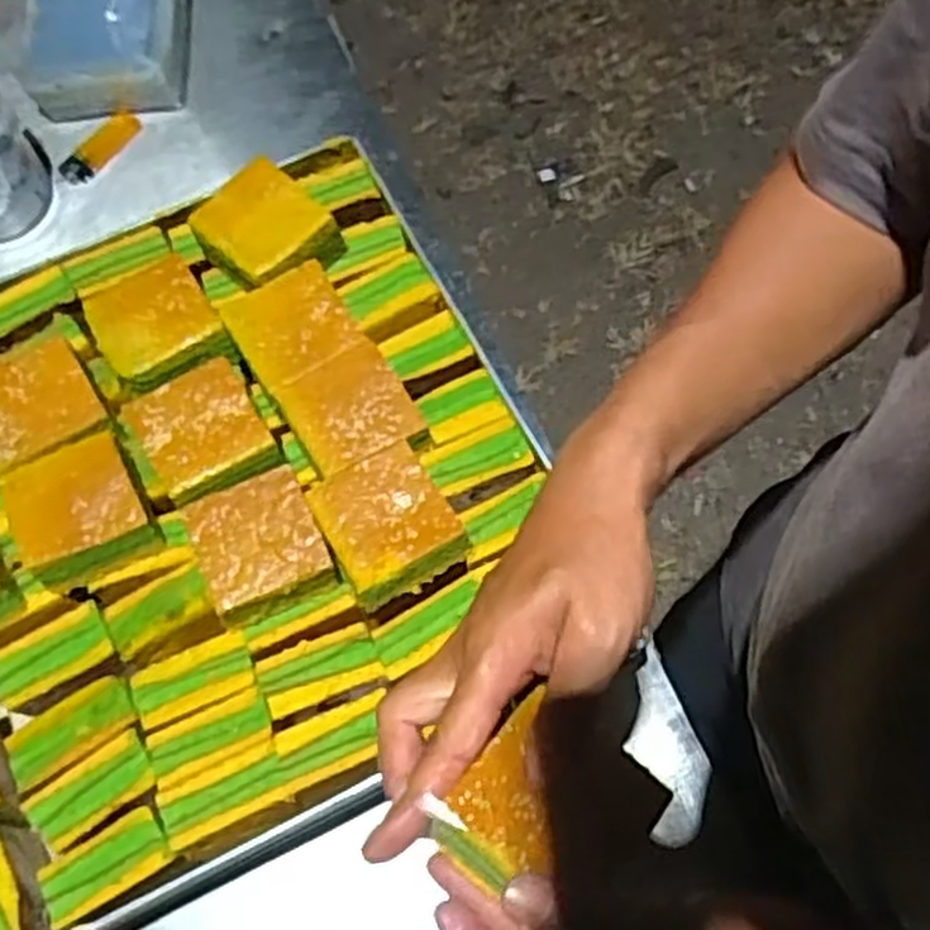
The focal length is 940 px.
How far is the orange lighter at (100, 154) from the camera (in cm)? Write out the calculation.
Endpoints: (66, 183), (136, 115)
Real size ≈ 8.2 cm
Apparent size = sqrt((136 - 66)^2 + (183 - 115)^2) = 98 px
Depth = focal length * real size / apparent size = 940 * 8.2 / 98 = 78.7 cm
